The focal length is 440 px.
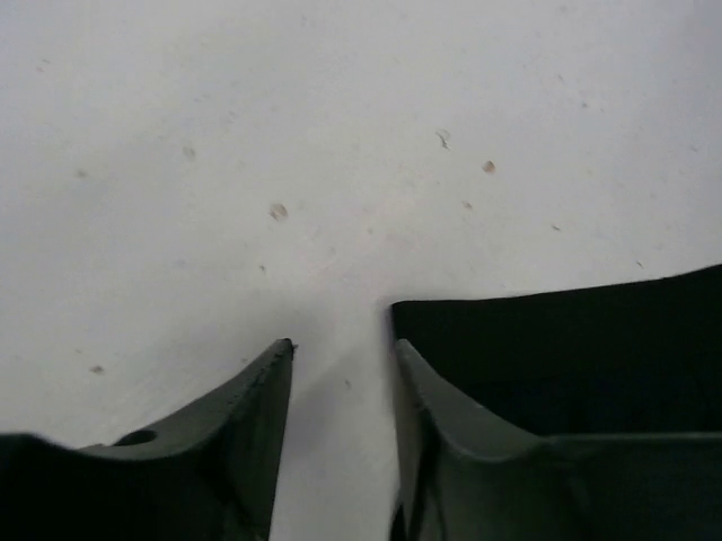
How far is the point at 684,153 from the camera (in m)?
0.25

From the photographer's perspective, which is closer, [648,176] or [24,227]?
[24,227]

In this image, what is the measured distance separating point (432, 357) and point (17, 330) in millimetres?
170

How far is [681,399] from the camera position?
0.727 feet

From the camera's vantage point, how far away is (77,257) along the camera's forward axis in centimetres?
17.8

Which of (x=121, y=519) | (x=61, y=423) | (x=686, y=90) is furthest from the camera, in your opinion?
(x=686, y=90)

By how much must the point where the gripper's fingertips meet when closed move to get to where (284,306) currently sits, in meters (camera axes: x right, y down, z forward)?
(-0.029, -0.010, 0.046)

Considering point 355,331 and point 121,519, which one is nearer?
point 121,519

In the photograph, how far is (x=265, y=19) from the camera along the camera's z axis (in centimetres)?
20.6

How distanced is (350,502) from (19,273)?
0.543ft

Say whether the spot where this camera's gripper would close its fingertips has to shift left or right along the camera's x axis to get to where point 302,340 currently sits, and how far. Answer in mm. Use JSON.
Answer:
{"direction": "left", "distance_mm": 21}

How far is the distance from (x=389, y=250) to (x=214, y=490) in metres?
0.15

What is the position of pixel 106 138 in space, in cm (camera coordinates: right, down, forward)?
(-11.1, -5.8, 18.5)

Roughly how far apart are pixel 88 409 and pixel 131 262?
61mm

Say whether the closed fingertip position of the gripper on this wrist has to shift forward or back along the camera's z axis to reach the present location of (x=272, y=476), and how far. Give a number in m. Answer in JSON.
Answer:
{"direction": "back", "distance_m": 0.040}

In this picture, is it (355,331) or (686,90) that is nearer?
(355,331)

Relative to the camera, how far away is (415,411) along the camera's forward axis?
0.09 meters

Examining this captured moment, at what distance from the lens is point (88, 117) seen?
0.18 m

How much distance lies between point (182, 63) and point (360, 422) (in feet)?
0.59

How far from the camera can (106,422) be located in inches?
6.84

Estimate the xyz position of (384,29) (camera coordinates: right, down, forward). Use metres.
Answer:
(0.008, -0.123, 0.219)

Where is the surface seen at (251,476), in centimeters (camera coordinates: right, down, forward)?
(-2.3, 4.0, 8.7)

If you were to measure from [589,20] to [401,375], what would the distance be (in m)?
0.25

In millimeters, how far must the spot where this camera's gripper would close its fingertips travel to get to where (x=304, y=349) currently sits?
51

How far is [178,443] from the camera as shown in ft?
0.22

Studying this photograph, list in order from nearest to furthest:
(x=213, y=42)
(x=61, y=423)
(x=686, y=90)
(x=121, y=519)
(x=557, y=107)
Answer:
(x=121, y=519)
(x=61, y=423)
(x=213, y=42)
(x=557, y=107)
(x=686, y=90)

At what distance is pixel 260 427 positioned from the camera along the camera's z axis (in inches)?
3.72
